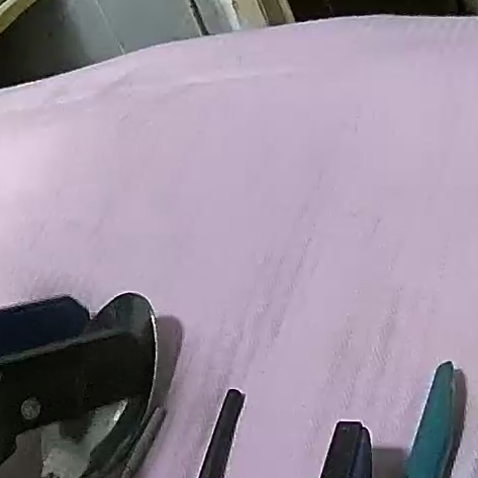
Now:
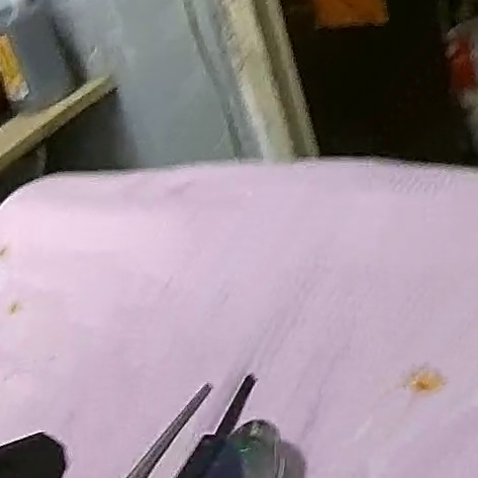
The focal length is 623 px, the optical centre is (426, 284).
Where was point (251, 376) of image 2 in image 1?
[235, 391]
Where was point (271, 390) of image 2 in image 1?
[272, 421]
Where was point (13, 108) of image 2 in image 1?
out of view
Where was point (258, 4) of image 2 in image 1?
out of view
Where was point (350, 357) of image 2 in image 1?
[401, 349]
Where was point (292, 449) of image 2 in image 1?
out of view
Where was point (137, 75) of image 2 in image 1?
out of view
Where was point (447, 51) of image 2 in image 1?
out of view
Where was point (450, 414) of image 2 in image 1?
out of view
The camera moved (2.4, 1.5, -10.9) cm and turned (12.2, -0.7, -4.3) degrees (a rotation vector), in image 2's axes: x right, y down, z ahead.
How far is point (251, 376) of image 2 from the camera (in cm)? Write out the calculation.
In image 1: (235, 391)
Lens distortion: too large to triangulate
Depth by eye ≈ 24.5 cm
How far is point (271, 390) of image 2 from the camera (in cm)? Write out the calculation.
In image 1: (272, 421)
Lens distortion: too large to triangulate
Depth by eye ≈ 23.7 cm
